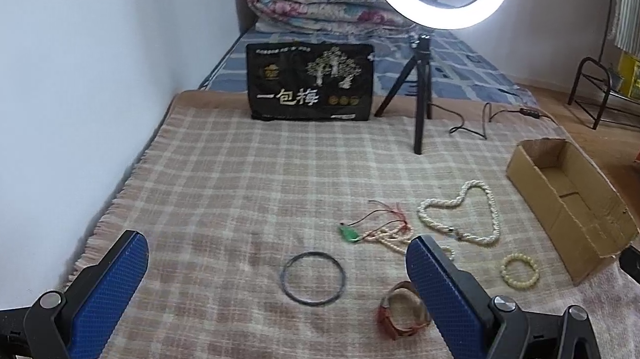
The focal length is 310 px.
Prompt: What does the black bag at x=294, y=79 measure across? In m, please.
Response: About 0.142 m across.

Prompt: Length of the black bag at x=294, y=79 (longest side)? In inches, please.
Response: About 9.2 in, I think.

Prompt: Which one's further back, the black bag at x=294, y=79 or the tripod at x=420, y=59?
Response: The black bag.

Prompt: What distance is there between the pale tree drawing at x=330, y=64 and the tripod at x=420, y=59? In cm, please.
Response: Somewhere around 16.4 cm.

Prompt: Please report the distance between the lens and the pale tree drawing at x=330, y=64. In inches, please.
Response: Roughly 21.5 in from the viewpoint.

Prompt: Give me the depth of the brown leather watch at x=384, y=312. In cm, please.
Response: 26.5 cm or so.

